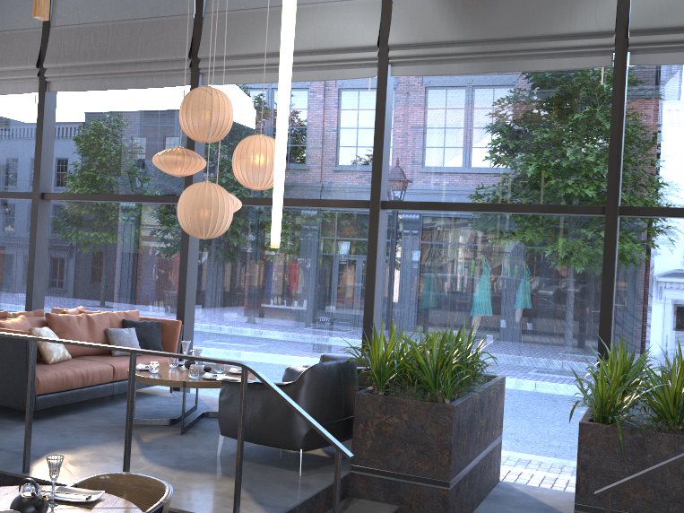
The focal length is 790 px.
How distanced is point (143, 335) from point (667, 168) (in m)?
18.6

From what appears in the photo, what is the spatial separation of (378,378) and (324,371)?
380 mm

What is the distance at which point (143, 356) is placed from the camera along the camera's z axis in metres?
7.74

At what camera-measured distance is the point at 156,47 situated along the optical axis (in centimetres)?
838

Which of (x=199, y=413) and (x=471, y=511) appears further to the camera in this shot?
(x=199, y=413)

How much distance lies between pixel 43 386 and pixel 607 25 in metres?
5.47

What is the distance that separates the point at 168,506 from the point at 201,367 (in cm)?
266

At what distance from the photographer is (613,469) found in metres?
4.89

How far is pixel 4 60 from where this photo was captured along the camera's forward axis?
9176mm

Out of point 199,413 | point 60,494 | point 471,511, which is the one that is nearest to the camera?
point 60,494

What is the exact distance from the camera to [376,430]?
545 cm

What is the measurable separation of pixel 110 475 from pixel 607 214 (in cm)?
448

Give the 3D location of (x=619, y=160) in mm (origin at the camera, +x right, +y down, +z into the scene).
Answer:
(2280, -792, 6662)

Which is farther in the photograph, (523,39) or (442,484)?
(523,39)

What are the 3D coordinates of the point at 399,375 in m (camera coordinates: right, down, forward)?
(0.42, 0.87, 5.87)

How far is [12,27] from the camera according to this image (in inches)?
363

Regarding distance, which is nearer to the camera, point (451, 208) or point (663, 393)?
point (663, 393)

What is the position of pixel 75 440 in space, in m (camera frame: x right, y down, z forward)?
(-1.97, 1.36, 5.79)

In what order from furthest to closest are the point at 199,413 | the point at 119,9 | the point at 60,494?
1. the point at 119,9
2. the point at 199,413
3. the point at 60,494

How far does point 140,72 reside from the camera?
335 inches

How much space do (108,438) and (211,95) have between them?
289 centimetres

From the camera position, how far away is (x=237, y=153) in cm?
673

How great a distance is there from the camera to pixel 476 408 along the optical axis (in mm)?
5897
